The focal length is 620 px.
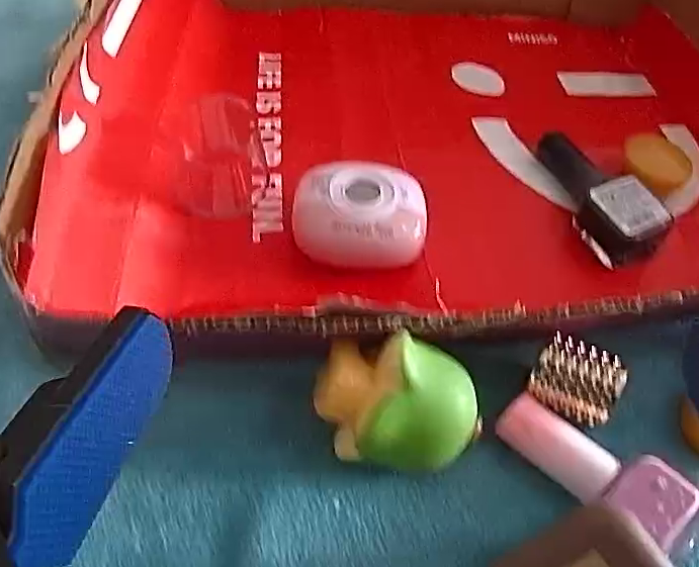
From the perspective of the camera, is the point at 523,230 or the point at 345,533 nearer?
the point at 345,533

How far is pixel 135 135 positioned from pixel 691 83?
0.328 metres

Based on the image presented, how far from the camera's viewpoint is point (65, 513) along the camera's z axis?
79 mm

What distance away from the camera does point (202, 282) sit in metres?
0.233

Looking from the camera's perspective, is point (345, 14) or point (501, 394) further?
point (345, 14)

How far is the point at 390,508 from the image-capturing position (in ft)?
0.616

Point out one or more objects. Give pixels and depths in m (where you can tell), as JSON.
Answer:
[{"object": "white-pink round case", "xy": [360, 214], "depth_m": 0.228}, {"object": "pink polish bottle", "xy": [616, 479], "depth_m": 0.178}, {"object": "clear cup", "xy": [211, 156]}, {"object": "green toy", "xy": [414, 400], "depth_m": 0.174}, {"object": "black nail polish bottle", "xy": [606, 196], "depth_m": 0.251}, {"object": "amber cap", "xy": [662, 161], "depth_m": 0.274}]

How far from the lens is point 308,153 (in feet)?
0.936

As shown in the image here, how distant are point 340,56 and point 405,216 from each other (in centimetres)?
15.3

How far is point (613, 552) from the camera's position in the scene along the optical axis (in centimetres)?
14.4

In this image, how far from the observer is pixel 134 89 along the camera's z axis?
0.877ft

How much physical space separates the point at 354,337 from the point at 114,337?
96 millimetres

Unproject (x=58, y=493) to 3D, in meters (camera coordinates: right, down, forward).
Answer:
(-0.041, 0.031, 0.078)

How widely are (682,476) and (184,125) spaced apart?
0.811 ft

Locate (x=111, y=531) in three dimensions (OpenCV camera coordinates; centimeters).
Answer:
(-7.3, 8.0, 17.3)

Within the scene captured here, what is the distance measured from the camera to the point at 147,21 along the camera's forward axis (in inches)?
11.61

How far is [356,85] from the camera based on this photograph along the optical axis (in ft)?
1.055

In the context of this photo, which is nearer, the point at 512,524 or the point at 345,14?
the point at 512,524
